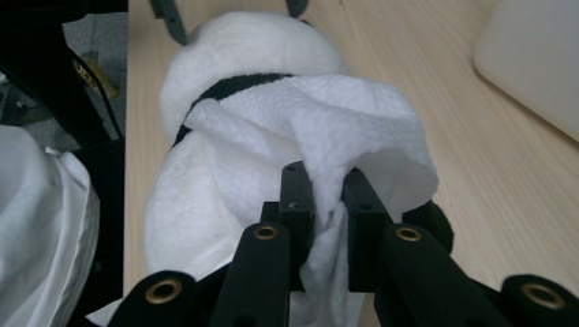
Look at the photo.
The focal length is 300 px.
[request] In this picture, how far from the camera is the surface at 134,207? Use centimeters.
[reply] 24.7
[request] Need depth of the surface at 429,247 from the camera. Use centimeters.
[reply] 6.4
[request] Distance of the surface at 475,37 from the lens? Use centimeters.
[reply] 32.1
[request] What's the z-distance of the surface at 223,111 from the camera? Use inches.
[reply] 5.8
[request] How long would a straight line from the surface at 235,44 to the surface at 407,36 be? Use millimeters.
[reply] 225
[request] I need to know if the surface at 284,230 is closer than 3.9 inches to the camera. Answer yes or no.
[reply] Yes
